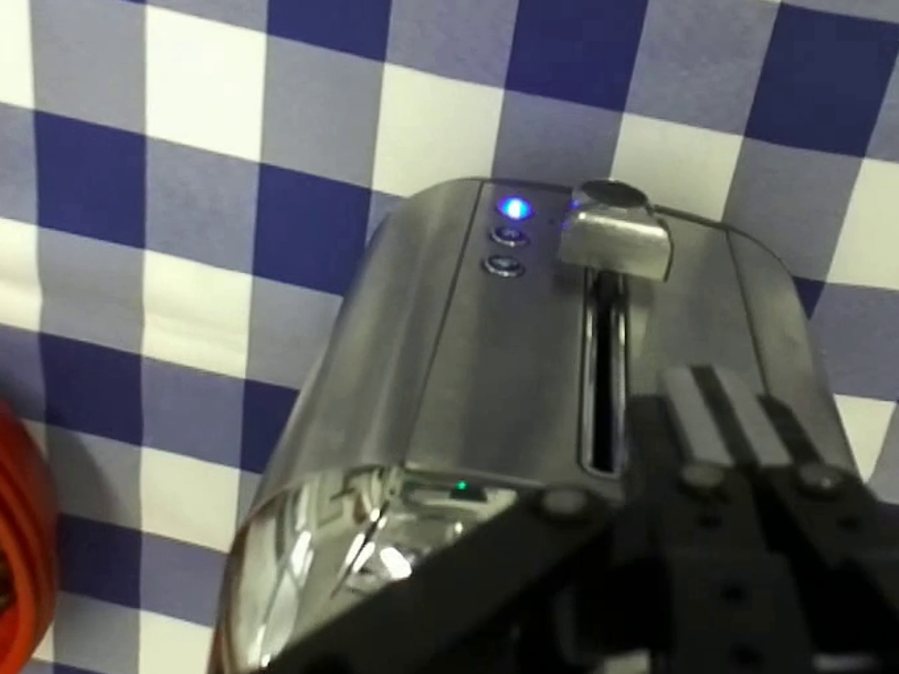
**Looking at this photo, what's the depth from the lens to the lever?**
10.7 inches

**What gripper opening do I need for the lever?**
1.2 inches

